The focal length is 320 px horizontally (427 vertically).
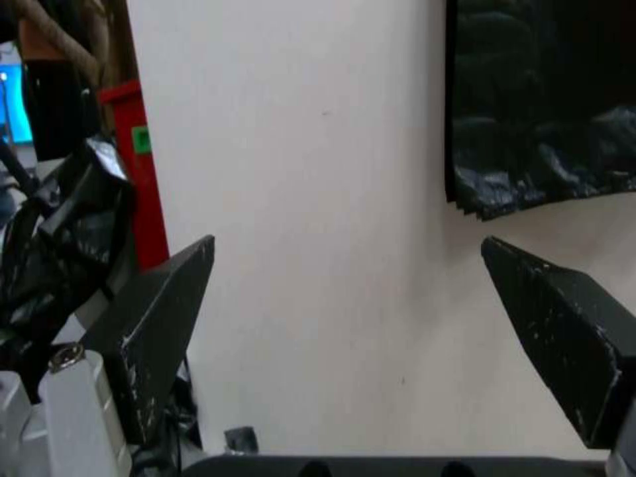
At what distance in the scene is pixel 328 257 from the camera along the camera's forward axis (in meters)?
0.490

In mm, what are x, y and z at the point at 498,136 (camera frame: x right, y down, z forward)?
(210, -94, 377)

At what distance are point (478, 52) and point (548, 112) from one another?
9.5cm

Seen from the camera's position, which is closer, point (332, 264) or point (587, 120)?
point (587, 120)

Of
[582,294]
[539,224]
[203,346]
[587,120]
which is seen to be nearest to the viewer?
[582,294]

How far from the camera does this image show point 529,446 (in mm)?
509

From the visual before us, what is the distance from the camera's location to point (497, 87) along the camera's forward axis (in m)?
0.367

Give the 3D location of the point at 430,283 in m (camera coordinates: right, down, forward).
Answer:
(0.164, 0.046, 0.479)

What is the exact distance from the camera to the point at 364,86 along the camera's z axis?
1.438 feet

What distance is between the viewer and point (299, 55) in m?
0.441

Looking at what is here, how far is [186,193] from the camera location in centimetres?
50.0

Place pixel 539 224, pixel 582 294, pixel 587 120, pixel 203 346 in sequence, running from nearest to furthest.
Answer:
pixel 582 294, pixel 587 120, pixel 539 224, pixel 203 346

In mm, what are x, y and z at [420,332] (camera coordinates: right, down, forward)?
(155, 104, 495)

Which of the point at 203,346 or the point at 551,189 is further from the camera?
the point at 203,346

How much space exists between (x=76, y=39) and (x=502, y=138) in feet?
3.544

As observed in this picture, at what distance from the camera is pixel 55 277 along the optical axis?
1.828 feet

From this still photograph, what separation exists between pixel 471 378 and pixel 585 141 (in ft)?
0.942

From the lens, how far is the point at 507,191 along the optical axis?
0.388 metres

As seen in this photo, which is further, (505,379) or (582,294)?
(505,379)

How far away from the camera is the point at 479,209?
0.391 meters

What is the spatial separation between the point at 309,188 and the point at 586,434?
0.415 metres

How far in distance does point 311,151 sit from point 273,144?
2.19 inches

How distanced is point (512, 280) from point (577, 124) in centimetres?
36.3
